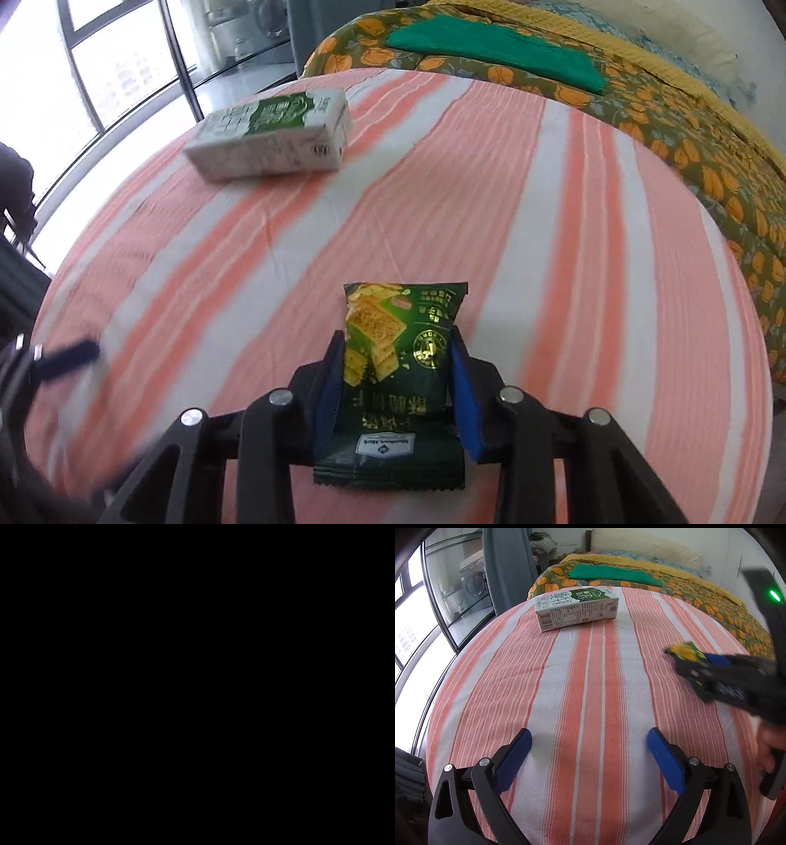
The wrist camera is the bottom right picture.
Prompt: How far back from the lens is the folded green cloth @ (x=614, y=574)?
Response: Roughly 0.426 m

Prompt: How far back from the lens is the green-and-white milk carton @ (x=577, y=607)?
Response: Roughly 0.181 m

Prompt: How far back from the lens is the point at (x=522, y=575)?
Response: Roughly 1.141 m

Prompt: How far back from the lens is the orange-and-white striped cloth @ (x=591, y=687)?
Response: Roughly 0.141 m

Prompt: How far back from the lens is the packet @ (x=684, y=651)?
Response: Roughly 0.149 m

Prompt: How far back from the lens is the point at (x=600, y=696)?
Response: Roughly 0.136 m

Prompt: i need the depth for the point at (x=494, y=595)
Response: Roughly 1.066 m

